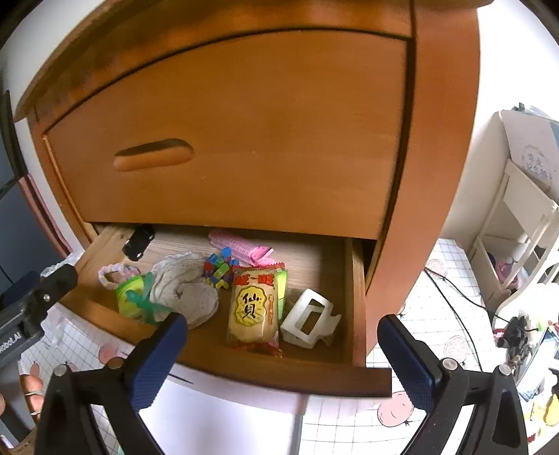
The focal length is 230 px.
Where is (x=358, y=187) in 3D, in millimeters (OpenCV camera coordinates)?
(54, -28, 150)

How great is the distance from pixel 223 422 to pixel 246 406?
0.05 meters

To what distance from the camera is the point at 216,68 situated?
114 millimetres

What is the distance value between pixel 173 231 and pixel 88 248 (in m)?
0.15

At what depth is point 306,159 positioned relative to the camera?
0.15 m

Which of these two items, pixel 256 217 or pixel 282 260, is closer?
pixel 256 217

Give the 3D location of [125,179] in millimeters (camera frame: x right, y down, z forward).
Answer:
(-154, -51, 190)

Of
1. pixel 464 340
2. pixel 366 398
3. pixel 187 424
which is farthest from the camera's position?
pixel 464 340

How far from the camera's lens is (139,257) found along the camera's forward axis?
0.32m

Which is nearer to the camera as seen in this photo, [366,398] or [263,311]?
[366,398]

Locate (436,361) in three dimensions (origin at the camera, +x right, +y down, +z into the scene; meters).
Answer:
(0.062, 0.050, 0.062)

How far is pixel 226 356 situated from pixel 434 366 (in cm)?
10.7

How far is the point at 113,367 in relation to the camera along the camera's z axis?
0.06 m

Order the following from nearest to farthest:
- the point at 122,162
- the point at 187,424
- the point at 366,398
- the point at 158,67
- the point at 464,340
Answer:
the point at 366,398
the point at 158,67
the point at 122,162
the point at 187,424
the point at 464,340

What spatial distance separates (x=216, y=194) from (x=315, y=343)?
163 millimetres

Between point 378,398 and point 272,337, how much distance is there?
116 millimetres

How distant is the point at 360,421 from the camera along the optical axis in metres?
0.26

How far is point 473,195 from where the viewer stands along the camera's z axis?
0.46 meters

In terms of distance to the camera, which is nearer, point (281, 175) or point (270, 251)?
point (281, 175)

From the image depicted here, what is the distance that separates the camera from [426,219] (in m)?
0.14

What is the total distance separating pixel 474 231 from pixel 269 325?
0.70 m

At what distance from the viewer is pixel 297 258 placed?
0.30 meters

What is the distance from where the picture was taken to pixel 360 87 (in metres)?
0.11
